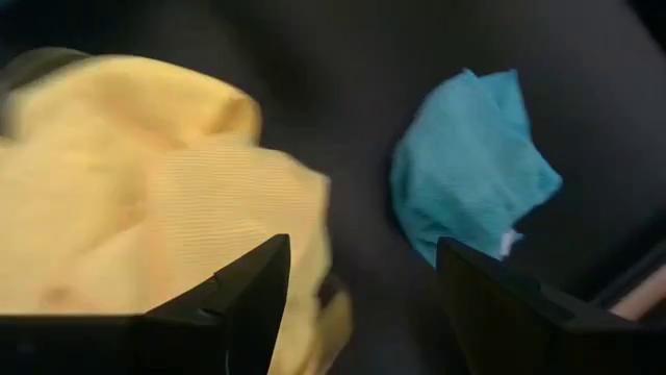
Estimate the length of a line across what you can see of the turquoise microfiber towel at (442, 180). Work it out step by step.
Real size ≈ 14.7 cm
Endpoints: (392, 201), (532, 143)
Apparent size = √((532 - 392)² + (201 - 143)²) = 152 px
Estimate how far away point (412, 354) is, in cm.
30.4
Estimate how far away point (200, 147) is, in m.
0.192
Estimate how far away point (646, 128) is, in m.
0.353
